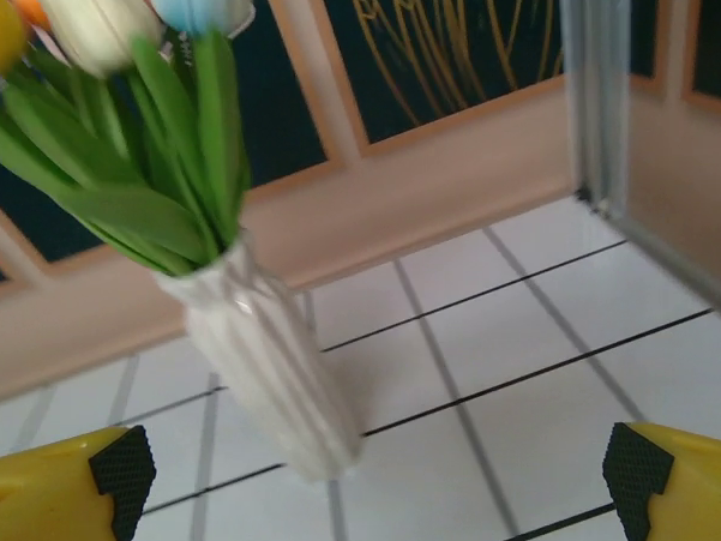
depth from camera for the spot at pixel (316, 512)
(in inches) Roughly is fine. 12 in
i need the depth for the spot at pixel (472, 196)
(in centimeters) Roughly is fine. 52 cm
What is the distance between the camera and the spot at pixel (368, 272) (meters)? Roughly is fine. 0.50 m
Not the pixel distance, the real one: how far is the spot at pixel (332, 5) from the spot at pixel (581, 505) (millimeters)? 415 mm
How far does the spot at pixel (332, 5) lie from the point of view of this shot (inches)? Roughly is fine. 16 in
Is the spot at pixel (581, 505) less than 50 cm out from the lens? yes
